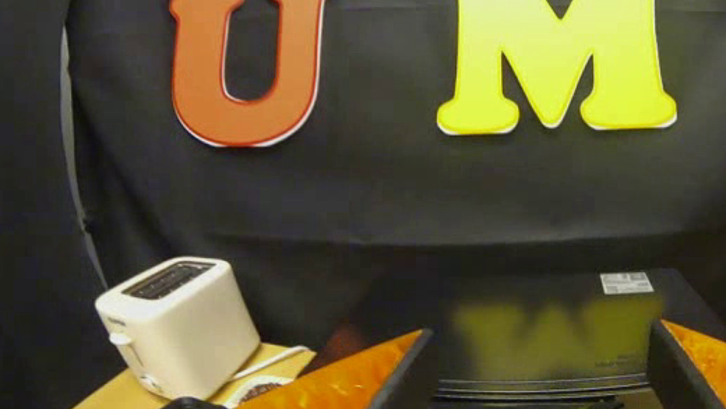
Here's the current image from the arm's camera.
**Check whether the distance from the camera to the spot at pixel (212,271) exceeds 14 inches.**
Yes.

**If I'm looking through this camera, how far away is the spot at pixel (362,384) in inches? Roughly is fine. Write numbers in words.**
Five inches.

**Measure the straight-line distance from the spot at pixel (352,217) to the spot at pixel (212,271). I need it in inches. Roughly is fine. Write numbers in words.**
Nine inches.

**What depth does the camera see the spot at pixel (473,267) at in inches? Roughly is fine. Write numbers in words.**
Twenty-four inches.

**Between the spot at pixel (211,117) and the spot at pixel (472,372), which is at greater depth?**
The spot at pixel (211,117).

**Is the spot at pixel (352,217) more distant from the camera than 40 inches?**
No.

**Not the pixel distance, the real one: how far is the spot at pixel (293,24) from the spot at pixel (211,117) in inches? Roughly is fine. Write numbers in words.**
Eight inches.

